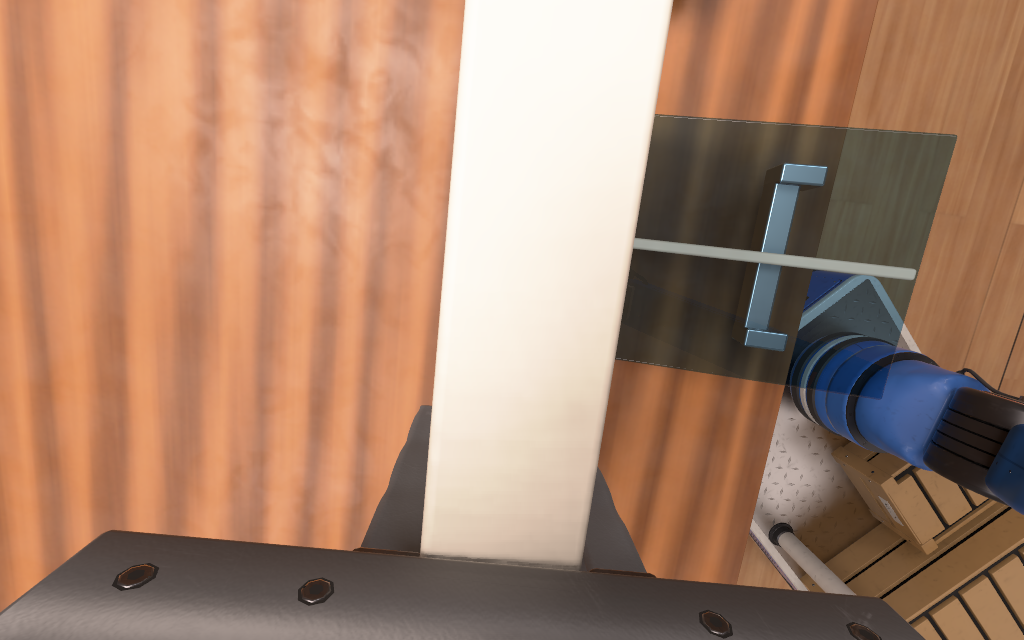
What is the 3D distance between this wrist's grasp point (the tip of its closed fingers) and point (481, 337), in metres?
0.143

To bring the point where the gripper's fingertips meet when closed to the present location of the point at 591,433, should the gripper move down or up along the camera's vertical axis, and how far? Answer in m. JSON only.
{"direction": "up", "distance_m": 0.018}

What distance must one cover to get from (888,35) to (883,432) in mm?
1008

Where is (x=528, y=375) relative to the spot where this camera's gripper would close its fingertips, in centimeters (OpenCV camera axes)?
(1.0, -2.8, -13.7)

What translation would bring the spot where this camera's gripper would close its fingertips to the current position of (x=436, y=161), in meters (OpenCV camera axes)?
(-0.049, -0.156, 0.128)

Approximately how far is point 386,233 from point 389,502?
0.895 feet

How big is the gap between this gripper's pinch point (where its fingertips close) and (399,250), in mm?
184

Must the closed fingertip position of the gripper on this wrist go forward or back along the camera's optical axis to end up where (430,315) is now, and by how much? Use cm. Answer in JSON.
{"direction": "forward", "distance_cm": 15.1}

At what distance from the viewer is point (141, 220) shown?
0.324 meters

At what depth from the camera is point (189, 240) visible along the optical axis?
1.083 feet

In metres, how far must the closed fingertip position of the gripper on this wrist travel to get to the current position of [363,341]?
0.189

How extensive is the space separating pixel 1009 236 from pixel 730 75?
151.5cm

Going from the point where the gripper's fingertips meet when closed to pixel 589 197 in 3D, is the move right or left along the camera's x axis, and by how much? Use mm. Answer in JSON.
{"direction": "right", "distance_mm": 19}

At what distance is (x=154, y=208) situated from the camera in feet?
1.062

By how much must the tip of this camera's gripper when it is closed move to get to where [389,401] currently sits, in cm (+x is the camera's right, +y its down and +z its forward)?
(-9.4, 3.1, 16.3)

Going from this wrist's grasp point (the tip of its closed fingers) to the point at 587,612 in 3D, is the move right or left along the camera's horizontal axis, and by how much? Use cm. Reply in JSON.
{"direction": "right", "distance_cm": 1.9}

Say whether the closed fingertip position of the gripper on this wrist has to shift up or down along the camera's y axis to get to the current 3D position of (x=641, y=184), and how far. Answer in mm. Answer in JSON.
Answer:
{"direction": "up", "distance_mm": 56}

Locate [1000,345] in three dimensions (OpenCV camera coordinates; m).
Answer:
(1.440, 0.075, 1.300)

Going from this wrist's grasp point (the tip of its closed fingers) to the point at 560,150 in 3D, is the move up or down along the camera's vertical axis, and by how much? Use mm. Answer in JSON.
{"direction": "up", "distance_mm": 60}

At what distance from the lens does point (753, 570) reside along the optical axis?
4.558 feet
